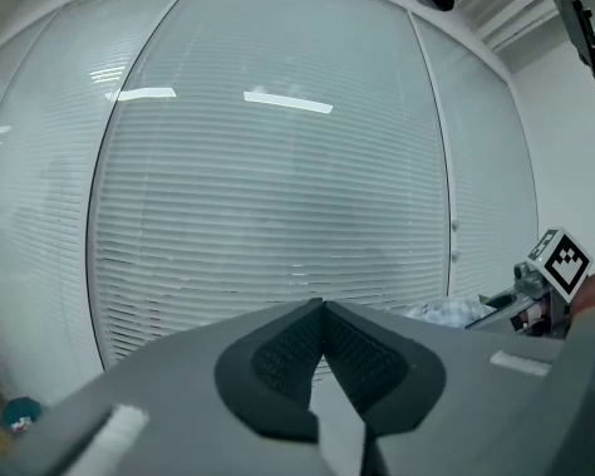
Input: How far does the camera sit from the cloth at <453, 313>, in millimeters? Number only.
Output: 199
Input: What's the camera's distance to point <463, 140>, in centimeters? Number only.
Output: 54.9
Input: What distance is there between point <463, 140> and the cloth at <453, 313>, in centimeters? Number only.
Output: 78.8
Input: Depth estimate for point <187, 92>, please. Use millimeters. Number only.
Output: 398
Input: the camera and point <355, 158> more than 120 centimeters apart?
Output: no
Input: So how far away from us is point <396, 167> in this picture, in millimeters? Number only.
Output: 509
